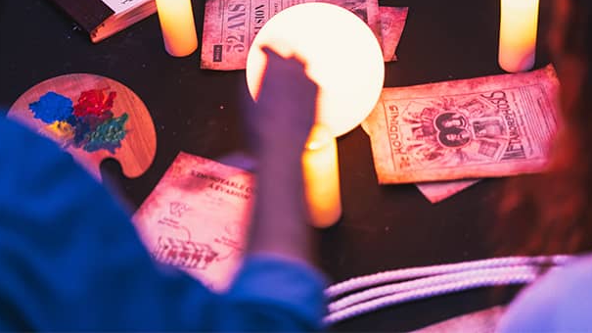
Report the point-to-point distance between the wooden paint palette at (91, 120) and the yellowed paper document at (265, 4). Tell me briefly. Roughly 1.2 ft in a straight line.
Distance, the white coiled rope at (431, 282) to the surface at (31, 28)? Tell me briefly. approx 2.7 ft
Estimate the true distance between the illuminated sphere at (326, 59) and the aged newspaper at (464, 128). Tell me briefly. Roughly 0.9 ft.
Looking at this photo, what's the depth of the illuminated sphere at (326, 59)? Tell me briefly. Close to 5.0 ft.
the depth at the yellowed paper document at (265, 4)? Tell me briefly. Somewhere near 6.3 ft.
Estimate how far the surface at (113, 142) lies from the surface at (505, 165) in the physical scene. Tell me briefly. roughly 1.9 ft
